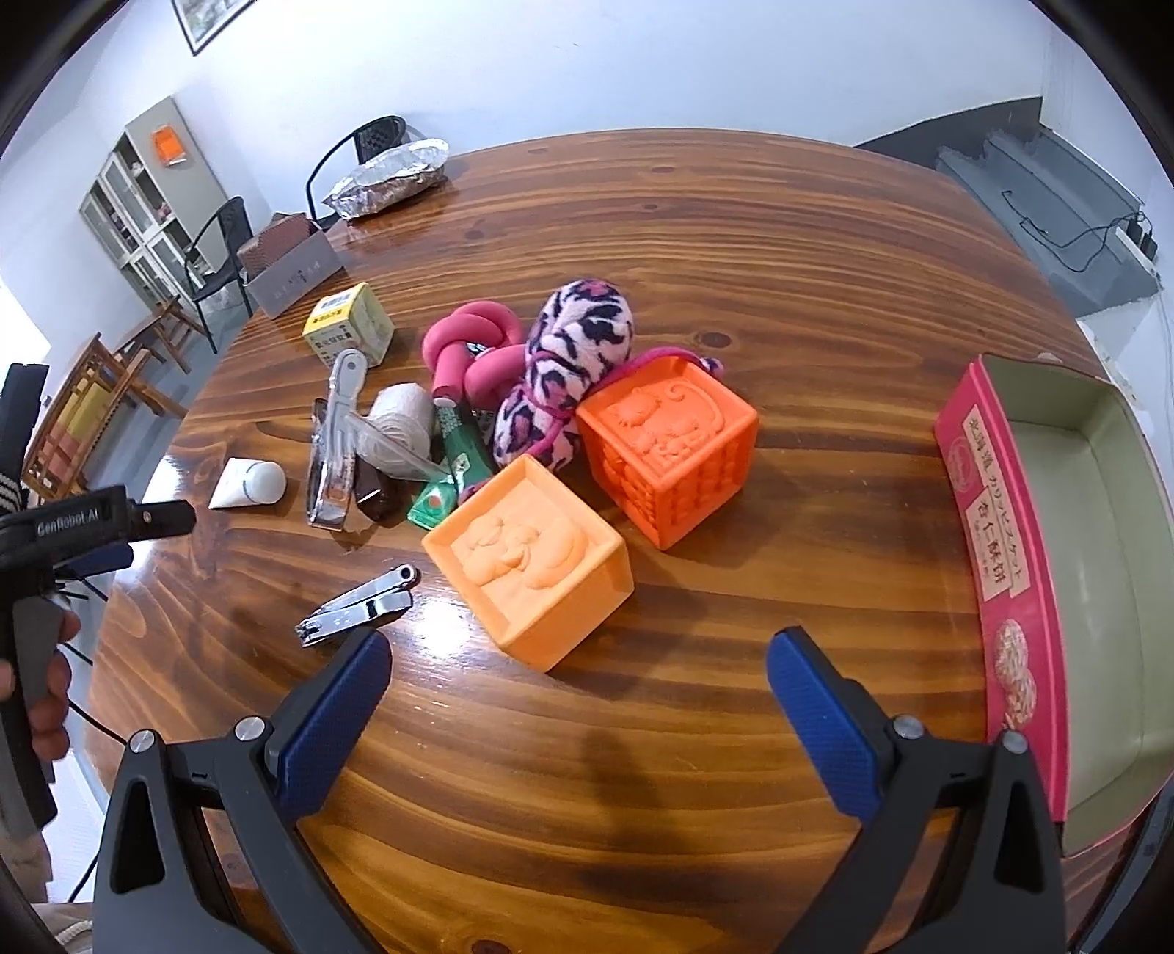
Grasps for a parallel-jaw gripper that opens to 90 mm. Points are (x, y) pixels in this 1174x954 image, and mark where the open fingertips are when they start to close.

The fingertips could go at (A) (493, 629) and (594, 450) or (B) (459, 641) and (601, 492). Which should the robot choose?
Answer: B

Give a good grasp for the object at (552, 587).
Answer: [[467, 635], [608, 511]]

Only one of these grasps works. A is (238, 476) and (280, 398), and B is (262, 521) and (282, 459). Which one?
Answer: B

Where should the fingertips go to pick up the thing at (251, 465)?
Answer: [[238, 531], [258, 445]]

